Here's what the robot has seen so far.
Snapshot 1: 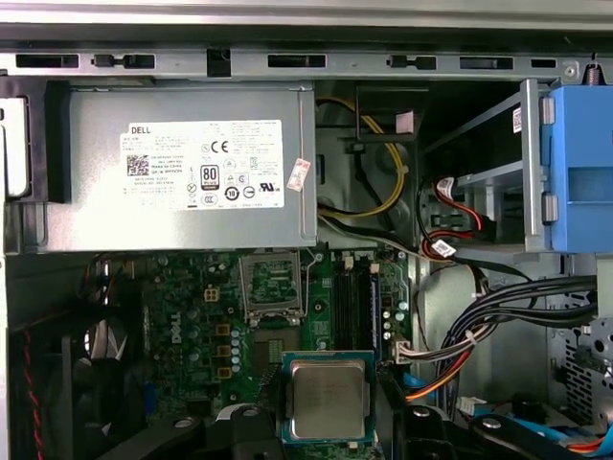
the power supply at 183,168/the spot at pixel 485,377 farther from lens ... spot at pixel 485,377
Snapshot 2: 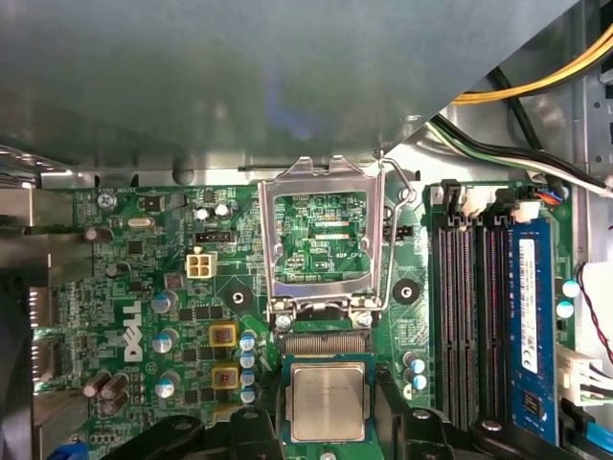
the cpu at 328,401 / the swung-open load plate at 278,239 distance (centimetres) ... 6.9
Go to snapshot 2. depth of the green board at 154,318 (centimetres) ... 16.5
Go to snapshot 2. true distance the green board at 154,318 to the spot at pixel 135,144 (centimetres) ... 7.7
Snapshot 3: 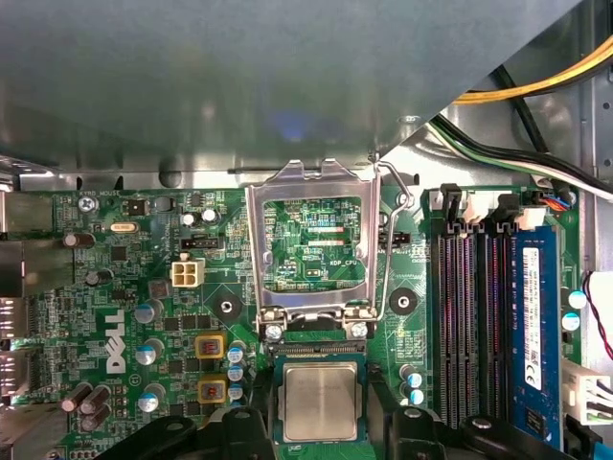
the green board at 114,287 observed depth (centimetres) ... 15.6
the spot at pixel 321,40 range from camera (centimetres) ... 5.5
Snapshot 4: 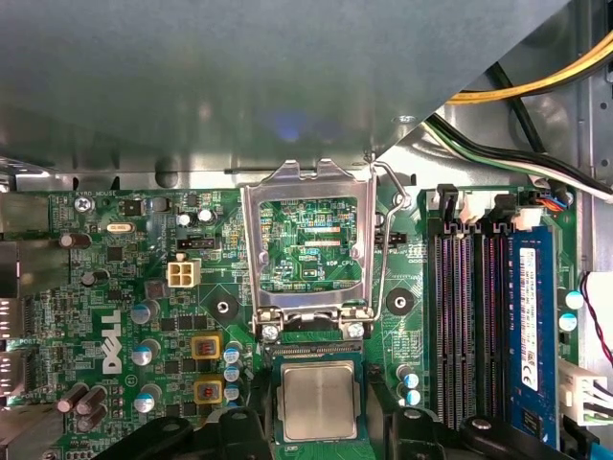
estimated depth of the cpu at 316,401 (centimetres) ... 15.3
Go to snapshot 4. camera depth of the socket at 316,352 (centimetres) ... 15.6
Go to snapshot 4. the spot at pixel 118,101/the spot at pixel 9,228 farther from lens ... spot at pixel 9,228
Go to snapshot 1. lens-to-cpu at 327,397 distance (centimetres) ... 15.2
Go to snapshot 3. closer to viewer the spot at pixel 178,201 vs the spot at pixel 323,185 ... spot at pixel 323,185
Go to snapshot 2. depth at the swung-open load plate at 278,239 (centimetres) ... 16.4
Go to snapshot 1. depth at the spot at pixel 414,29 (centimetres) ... 16.9
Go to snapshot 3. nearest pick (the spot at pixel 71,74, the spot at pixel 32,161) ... spot at pixel 71,74
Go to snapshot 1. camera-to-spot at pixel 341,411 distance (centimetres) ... 15.2
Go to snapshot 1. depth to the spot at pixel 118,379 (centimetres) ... 23.2
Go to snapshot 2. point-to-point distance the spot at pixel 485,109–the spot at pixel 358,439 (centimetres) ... 16.1
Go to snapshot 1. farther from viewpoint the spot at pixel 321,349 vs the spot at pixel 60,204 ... spot at pixel 321,349
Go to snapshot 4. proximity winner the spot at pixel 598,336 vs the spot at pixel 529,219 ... spot at pixel 529,219
